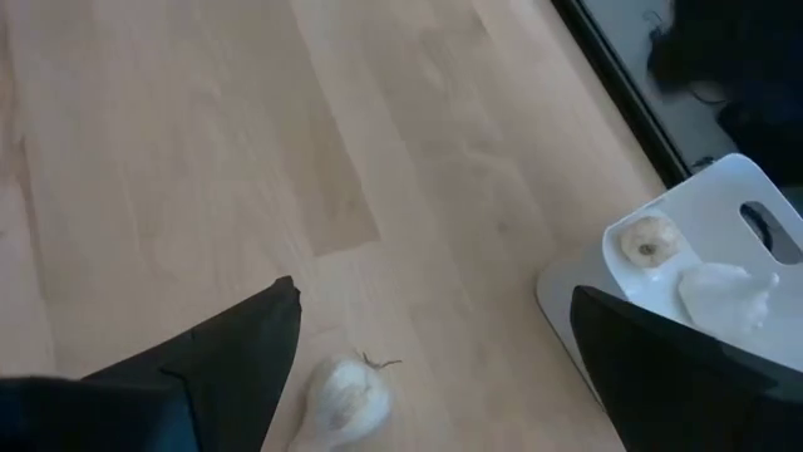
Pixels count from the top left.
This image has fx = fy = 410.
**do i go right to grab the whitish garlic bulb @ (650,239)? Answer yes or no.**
yes

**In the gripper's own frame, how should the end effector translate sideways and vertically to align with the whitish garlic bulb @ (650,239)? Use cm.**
right by 17.6 cm and down by 5.9 cm

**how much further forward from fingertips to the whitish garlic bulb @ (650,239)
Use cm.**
19.0 cm

